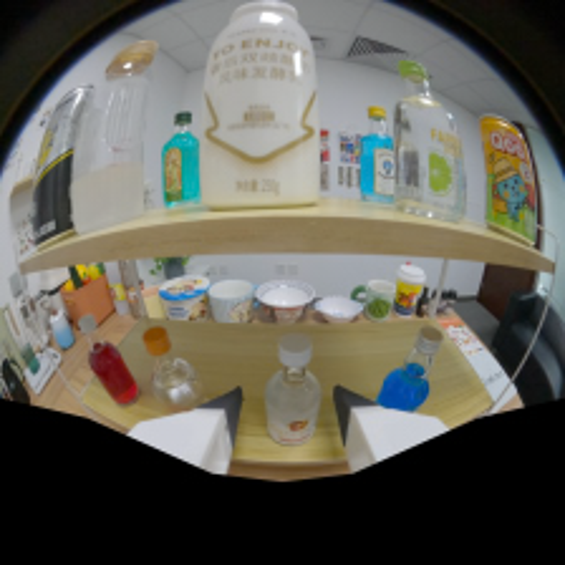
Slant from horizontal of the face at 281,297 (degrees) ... 16
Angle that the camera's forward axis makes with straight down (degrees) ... 67
